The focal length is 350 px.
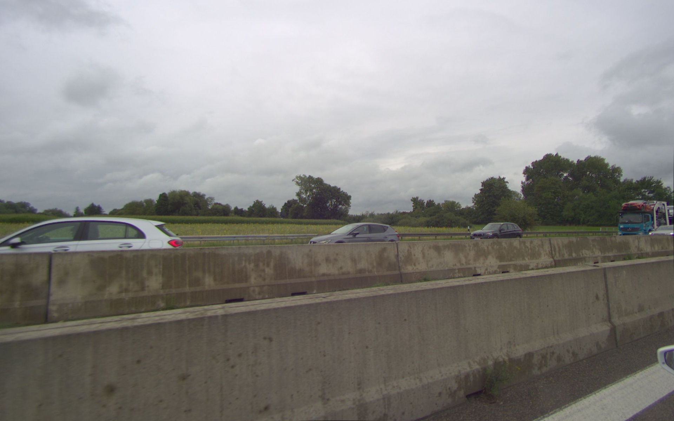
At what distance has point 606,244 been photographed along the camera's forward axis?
12527 millimetres

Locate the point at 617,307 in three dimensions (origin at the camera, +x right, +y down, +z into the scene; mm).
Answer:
(3450, 1128, 4287)

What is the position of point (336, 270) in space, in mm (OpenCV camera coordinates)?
(-61, 1093, 6809)

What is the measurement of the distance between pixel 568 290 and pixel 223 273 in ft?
15.9

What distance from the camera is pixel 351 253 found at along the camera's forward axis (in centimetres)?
704

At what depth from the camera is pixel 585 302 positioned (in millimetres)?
3939

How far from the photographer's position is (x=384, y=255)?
7.49 metres

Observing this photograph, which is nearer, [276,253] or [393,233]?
[276,253]

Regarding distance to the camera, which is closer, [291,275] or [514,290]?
[514,290]

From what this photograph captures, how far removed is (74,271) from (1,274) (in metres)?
0.74

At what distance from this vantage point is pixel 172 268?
211 inches

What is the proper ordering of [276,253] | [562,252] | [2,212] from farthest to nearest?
[2,212] → [562,252] → [276,253]

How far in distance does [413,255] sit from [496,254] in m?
2.95

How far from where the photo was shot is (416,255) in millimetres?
7923

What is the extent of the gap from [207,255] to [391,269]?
12.5 ft

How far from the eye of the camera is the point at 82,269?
485cm

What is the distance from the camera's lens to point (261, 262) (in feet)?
19.9

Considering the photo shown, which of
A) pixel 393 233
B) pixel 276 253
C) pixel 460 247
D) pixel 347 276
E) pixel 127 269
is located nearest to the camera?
pixel 127 269

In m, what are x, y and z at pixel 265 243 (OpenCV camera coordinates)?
(-1.32, 0.52, 6.11)

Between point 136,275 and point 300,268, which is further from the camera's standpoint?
point 300,268

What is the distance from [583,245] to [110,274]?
1331cm

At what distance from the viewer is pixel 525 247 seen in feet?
32.9

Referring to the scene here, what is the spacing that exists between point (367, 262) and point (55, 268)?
5138 mm
